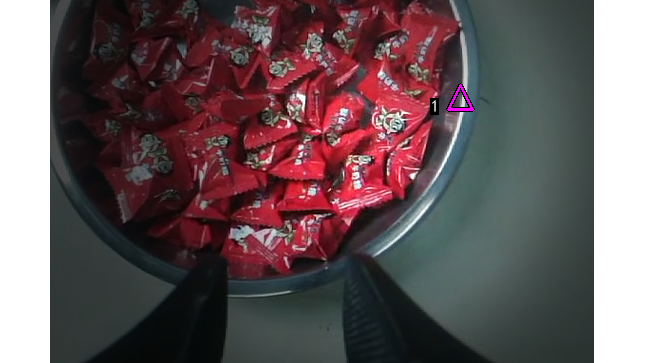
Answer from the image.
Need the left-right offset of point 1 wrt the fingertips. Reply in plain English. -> About 9.0 cm to the right.
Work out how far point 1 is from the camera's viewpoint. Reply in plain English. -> Close to 24.0 cm.
